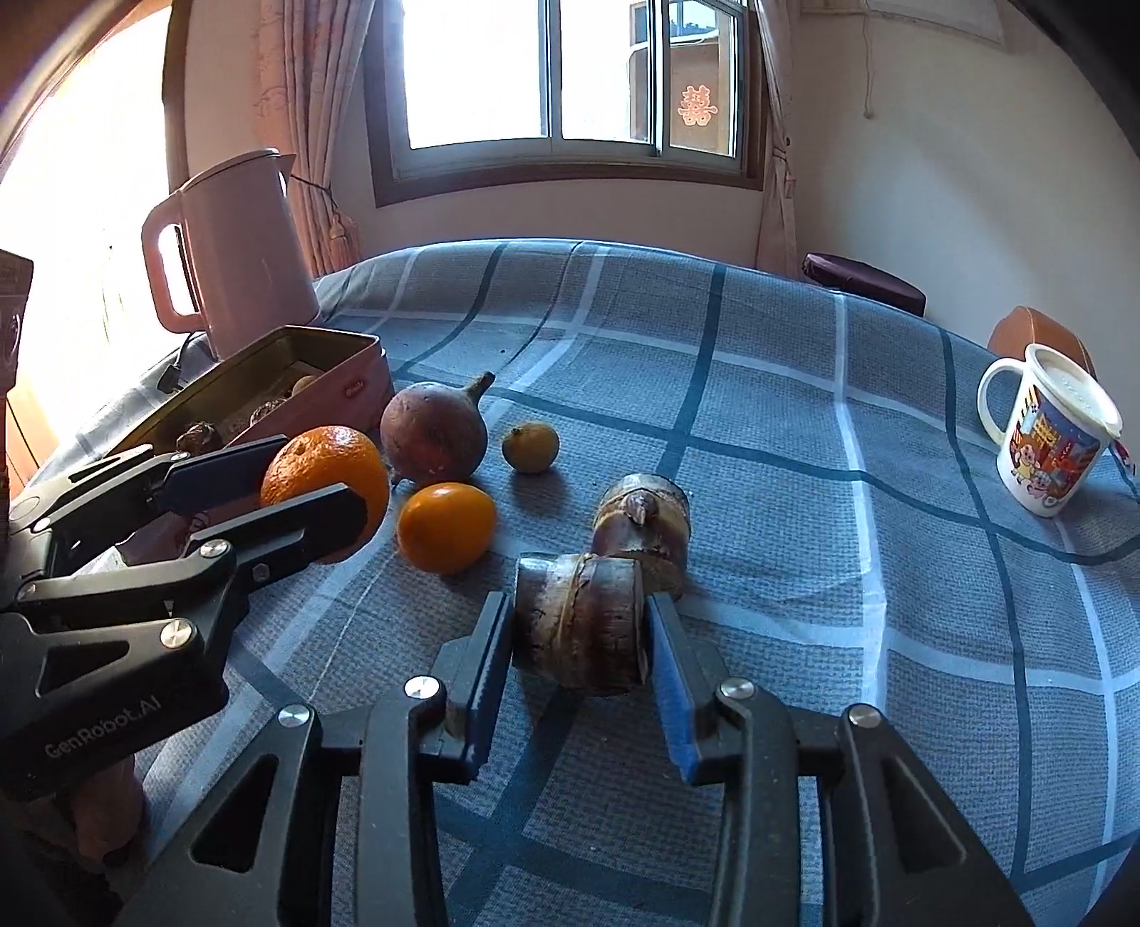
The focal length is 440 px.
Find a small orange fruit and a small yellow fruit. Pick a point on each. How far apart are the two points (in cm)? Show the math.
Small orange fruit: pixel (445, 526), depth ≈ 15.4 cm
Small yellow fruit: pixel (532, 442), depth ≈ 20.3 cm
Offset across the image ≈ 4.5 cm
Depth offset = 20.3 - 15.4 = 4.9 cm
Straight-line distance = sqrt(offset across the image^2 + depth offset^2) = sqrt(4.5^2 + 4.9^2) = 6.7 cm
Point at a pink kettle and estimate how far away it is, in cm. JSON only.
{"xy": [243, 262], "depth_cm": 29.6}
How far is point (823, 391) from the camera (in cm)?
26.9
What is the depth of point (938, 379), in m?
0.25
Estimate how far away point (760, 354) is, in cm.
28.9
